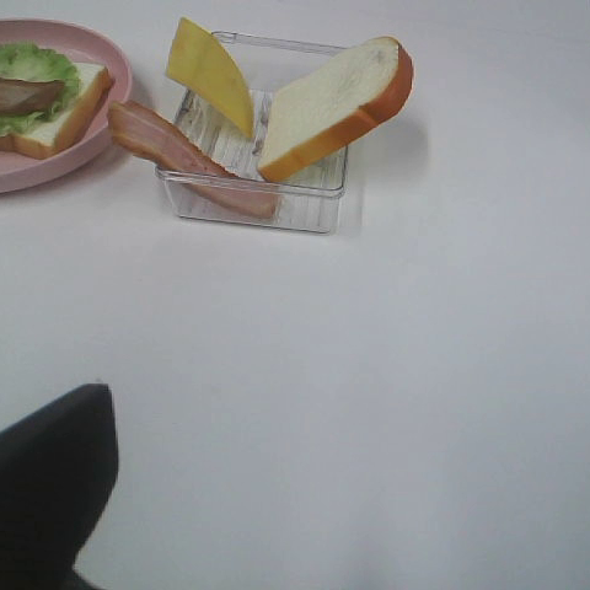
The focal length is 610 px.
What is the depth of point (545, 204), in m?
0.498
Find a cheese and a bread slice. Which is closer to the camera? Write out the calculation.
Cheese: pixel (215, 74), depth ≈ 50.2 cm
Bread slice: pixel (338, 105), depth ≈ 44.7 cm
Compare the depths: 44.7 < 50.2
Closer: bread slice
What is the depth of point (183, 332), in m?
0.396
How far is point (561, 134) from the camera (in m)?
0.558
